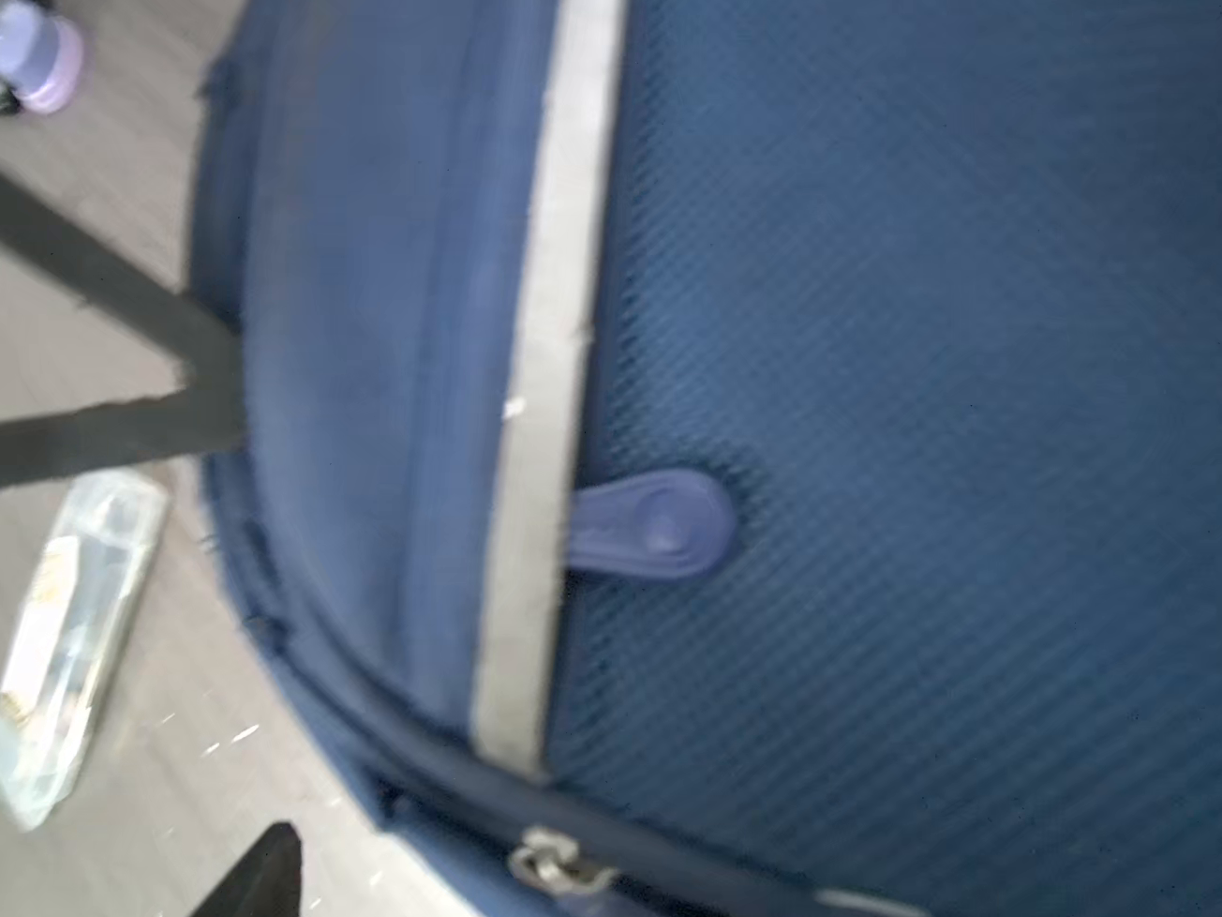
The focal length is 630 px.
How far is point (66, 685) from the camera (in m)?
0.253
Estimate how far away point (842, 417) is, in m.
0.073
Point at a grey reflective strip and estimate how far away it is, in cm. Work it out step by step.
Position in the image: (541, 423)
Edge pixels: (514, 344), (587, 352)
Span in the image = sqrt((587 - 514)**2 + (352 - 344)**2) = 73 px
Physical span ~ 1.0 cm
Depth = focal length * physical span / span in the image = 630 * 1.0 / 73 = 8.6 cm
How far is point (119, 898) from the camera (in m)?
0.246
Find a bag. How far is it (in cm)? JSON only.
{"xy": [1065, 293], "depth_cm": 6.7}
